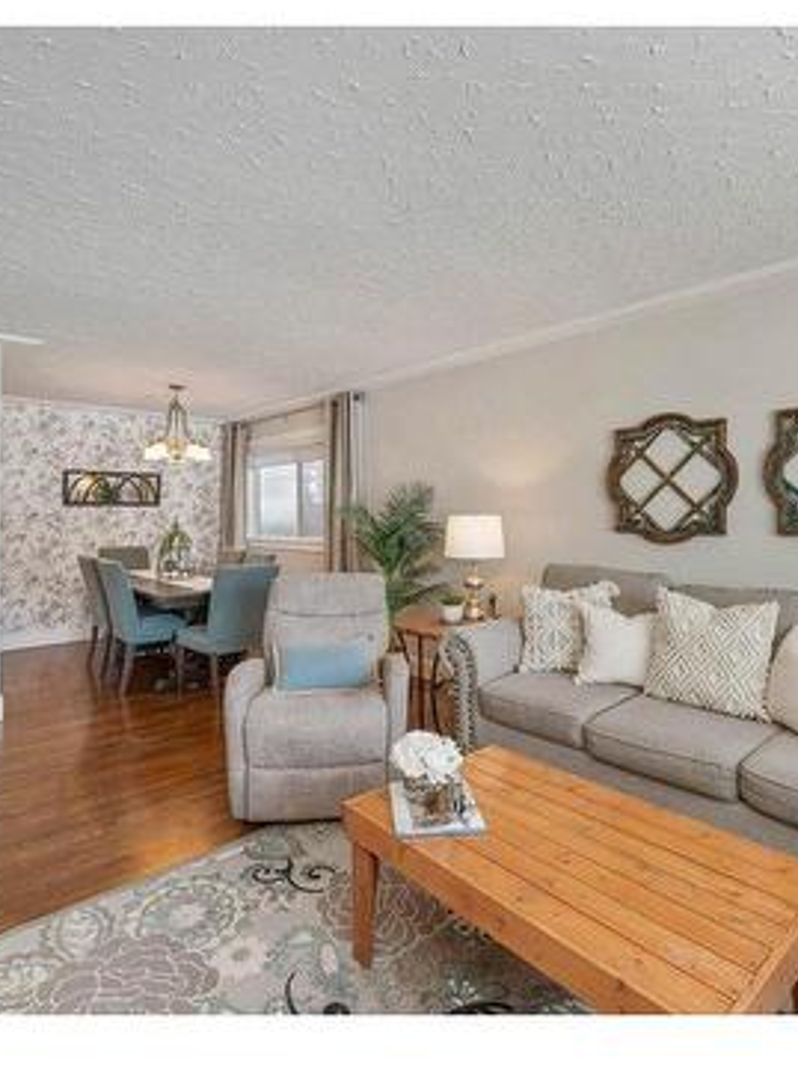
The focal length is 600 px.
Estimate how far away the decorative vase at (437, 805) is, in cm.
163.8
